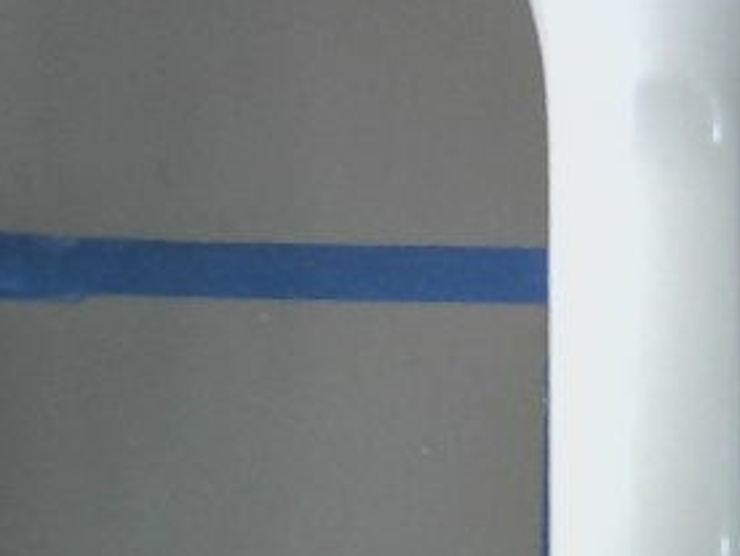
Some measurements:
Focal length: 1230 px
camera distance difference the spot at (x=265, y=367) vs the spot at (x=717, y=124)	9.2 cm
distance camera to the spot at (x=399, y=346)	21.7 cm
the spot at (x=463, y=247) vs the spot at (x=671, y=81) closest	the spot at (x=671, y=81)
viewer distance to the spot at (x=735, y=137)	12.9 cm
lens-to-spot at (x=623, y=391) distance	12.8 cm
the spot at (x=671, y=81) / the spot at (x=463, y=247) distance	8.5 cm
